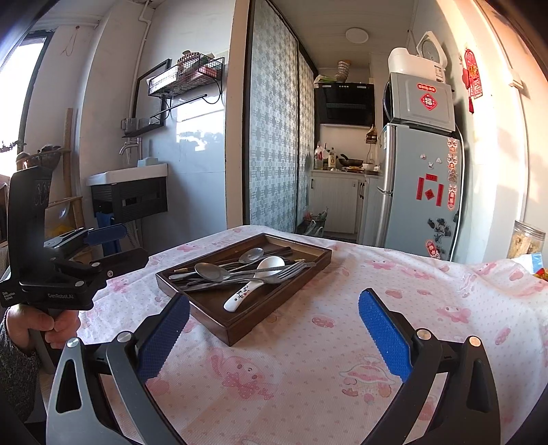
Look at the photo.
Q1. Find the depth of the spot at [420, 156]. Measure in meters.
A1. It's 0.698 m away.

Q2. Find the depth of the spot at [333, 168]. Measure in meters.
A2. It's 2.175 m away.

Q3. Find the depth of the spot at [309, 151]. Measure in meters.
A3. It's 2.188 m away.

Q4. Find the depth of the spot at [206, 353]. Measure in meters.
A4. It's 0.191 m away.

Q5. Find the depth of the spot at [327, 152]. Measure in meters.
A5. It's 2.179 m away.

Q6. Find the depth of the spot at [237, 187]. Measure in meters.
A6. It's 0.928 m away.

